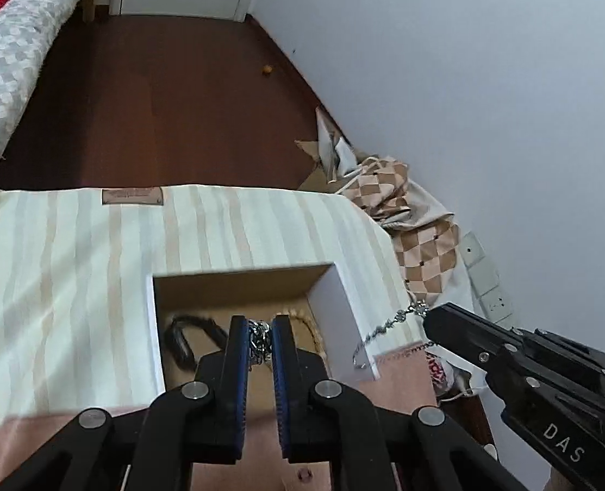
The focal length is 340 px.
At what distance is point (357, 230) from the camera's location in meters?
0.460

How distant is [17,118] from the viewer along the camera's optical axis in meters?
0.394

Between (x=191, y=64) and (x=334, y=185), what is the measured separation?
1.078 meters

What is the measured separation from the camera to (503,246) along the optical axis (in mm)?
797

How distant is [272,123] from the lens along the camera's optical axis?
1.336m

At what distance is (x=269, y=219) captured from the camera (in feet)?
1.379

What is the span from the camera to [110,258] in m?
0.301

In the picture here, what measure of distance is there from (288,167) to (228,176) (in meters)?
0.250

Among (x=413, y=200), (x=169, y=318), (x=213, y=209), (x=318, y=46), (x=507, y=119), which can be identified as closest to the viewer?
(x=169, y=318)

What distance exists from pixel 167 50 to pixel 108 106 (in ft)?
1.999

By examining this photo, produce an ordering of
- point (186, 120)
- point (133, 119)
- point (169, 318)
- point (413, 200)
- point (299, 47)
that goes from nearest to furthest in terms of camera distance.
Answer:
point (169, 318) < point (413, 200) < point (133, 119) < point (186, 120) < point (299, 47)

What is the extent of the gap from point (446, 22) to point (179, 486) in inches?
45.13

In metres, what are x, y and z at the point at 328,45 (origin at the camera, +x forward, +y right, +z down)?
(1.318, 0.142, -0.899)

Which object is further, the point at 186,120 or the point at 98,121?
the point at 186,120

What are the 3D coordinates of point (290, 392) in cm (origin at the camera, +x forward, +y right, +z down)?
(8.5, -0.2, 4.0)

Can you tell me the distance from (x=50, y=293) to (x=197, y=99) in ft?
3.975

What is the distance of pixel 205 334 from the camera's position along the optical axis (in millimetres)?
307

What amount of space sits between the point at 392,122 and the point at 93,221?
1.044 metres

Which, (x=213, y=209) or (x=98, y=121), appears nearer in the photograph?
(x=213, y=209)

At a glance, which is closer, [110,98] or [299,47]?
[110,98]

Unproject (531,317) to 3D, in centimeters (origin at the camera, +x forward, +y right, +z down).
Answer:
(72.4, 61.8, 19.1)

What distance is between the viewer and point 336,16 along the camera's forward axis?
1.221m

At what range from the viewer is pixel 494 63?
704 millimetres
